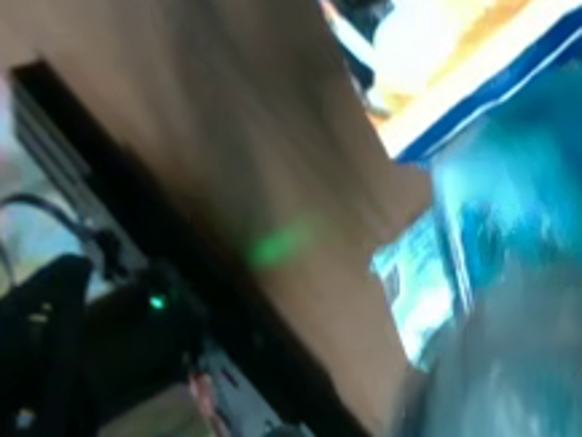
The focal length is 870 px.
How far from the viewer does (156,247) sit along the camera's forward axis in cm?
52.7

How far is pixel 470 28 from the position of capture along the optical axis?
8.01 inches

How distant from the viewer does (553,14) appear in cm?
18.4

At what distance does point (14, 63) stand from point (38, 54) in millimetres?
51

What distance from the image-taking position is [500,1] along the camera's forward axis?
0.192 metres

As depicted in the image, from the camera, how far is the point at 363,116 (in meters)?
0.342

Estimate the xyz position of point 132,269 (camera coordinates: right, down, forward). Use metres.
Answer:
(-0.086, 0.028, 0.533)

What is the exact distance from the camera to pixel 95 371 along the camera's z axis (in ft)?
1.529

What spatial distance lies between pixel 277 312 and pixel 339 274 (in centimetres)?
7.3

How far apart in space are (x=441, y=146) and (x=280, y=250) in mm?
199

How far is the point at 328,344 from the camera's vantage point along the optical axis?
43.9 cm

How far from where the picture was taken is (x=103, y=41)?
51.2 centimetres

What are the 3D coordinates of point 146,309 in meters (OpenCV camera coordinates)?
(-0.074, 0.048, 0.497)

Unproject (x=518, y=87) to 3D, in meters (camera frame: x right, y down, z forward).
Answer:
(0.056, -0.032, 0.209)

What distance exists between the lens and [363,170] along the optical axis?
357 millimetres

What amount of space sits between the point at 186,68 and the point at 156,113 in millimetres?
53
